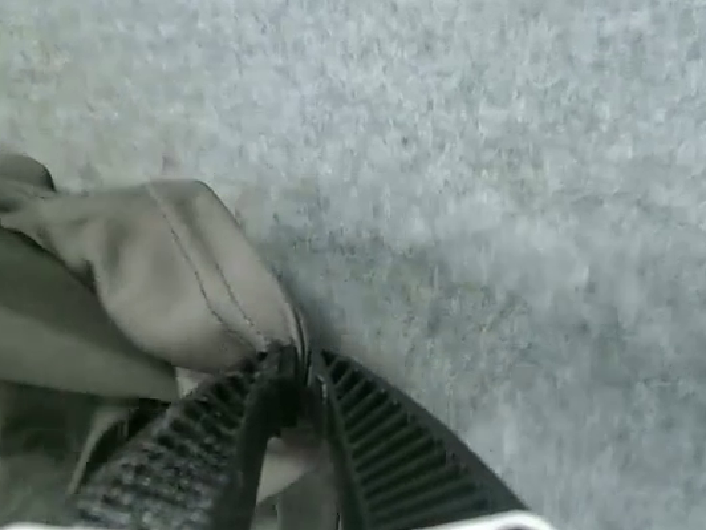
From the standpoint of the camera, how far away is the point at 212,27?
0.786 ft

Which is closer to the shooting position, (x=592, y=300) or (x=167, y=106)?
(x=592, y=300)

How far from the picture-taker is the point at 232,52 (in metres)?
0.236

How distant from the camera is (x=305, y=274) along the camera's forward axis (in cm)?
21.4

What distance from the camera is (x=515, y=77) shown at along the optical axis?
21.5cm

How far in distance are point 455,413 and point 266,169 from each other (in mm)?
110

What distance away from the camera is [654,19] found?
0.210 meters

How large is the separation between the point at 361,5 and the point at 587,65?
0.085 meters

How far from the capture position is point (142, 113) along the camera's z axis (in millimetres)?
238

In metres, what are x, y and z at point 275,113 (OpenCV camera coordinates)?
(-0.030, -0.058, 0.228)

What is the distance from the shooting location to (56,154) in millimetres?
240

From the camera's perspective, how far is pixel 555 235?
0.203m

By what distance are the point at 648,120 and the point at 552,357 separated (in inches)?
3.37

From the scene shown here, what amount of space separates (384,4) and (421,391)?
0.143 m

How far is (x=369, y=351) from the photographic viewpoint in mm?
205

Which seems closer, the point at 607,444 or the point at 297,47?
the point at 607,444

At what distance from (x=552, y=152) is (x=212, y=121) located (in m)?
0.126

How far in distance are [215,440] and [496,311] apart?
127mm

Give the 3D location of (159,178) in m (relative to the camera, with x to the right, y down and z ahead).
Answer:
(-0.075, -0.033, 0.231)

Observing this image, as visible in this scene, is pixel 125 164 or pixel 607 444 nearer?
pixel 607 444

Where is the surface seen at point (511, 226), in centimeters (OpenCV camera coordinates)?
(5.4, -1.3, 20.6)
